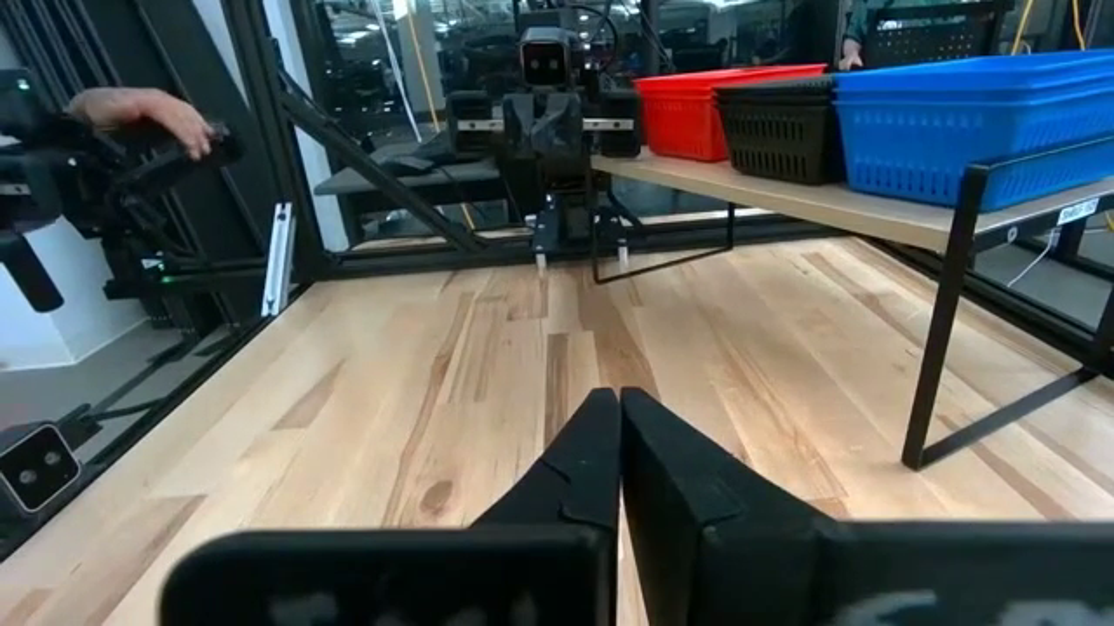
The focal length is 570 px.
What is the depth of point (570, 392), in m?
0.45
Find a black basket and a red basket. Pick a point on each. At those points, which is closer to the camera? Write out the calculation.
Black basket: at (778, 119), depth ≈ 39.0 cm
Red basket: at (683, 124), depth ≈ 52.4 cm
Compare the depths: 39.0 < 52.4
Closer: black basket
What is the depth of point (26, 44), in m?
2.07
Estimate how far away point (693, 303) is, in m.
0.59
